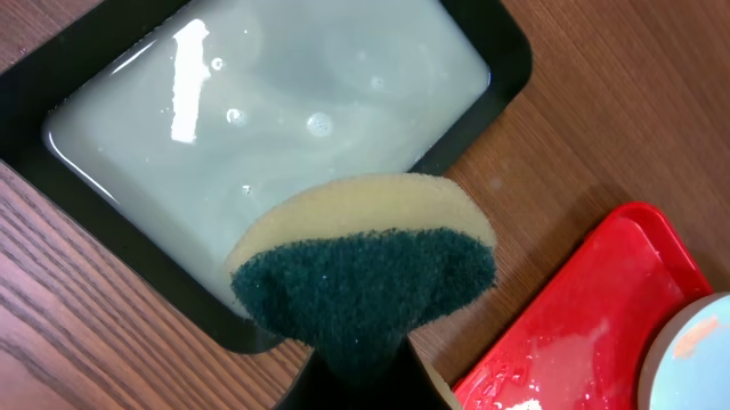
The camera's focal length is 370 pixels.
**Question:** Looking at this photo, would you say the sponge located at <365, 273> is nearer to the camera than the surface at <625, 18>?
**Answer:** yes

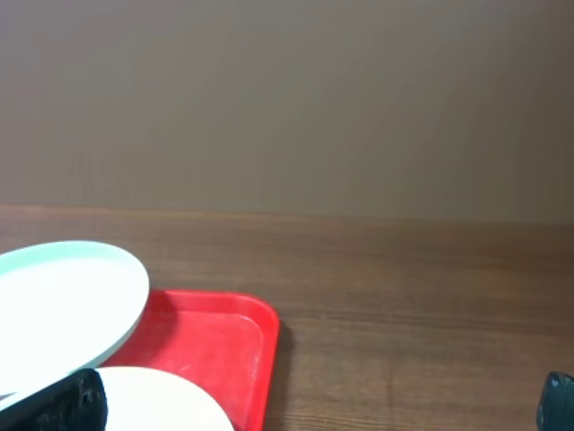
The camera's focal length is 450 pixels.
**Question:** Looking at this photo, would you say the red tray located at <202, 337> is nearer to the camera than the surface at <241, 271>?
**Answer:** yes

